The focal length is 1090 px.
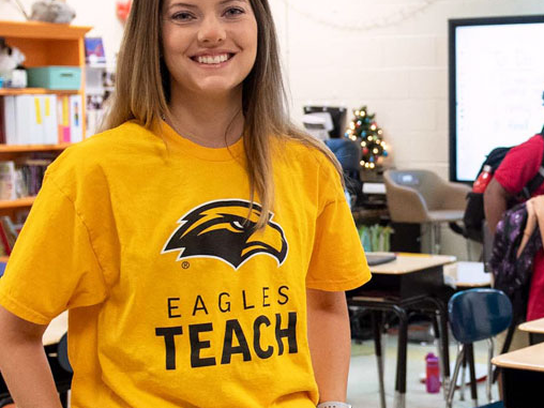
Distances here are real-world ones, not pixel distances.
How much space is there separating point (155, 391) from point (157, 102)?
15.1 inches

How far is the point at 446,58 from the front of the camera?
304 inches

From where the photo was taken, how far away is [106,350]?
4.51 feet

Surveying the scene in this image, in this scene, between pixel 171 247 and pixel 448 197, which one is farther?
pixel 448 197

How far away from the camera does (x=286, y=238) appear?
1474 millimetres

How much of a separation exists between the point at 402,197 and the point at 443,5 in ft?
5.05

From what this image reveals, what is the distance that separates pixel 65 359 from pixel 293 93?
18.4 ft

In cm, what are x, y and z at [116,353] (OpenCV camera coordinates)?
(-19, 19, 136)

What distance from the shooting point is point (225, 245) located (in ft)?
4.61

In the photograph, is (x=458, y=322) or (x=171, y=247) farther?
(x=458, y=322)

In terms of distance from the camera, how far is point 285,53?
28.1ft

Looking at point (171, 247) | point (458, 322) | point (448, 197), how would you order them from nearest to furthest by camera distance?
point (171, 247)
point (458, 322)
point (448, 197)

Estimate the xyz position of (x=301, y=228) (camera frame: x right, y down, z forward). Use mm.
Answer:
(41, 34, 1514)

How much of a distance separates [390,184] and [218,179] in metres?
5.82

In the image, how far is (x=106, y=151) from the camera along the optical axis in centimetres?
140

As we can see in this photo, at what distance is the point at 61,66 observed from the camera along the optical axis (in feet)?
23.3

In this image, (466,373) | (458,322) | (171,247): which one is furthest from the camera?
(466,373)

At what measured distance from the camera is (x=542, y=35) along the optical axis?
282 inches

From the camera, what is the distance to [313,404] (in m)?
1.50

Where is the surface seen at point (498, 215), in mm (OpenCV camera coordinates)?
(888, 46, 4246)

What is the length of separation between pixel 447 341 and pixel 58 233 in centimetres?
380

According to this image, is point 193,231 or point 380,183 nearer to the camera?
point 193,231

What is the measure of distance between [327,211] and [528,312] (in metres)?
2.58
